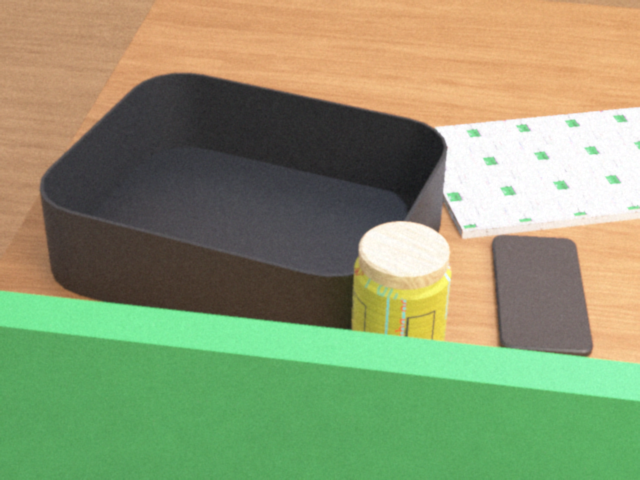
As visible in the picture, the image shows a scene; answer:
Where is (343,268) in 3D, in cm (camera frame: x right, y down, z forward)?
(2.0, 2.4, 104.8)

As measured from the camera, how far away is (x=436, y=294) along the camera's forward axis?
842 millimetres

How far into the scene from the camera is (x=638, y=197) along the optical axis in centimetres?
113.0

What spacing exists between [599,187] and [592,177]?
0.02m

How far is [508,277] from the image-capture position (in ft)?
3.39

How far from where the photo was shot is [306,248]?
107.0 centimetres

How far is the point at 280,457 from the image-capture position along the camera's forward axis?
1.574 ft

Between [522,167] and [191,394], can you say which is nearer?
[191,394]

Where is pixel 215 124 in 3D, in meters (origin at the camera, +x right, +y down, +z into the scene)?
(-0.099, -0.110, 1.175)

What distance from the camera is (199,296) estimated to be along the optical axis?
3.169ft

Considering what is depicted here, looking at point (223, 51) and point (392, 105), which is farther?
point (223, 51)

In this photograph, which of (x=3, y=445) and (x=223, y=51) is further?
(x=223, y=51)

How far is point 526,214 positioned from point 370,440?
2.187ft

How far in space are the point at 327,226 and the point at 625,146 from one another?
31.8 cm

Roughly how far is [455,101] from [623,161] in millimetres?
195

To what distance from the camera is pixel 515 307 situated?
1002 millimetres

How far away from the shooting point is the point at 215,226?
109.3cm

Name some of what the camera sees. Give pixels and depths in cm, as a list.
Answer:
- bin [234, 199]: 112.8 cm
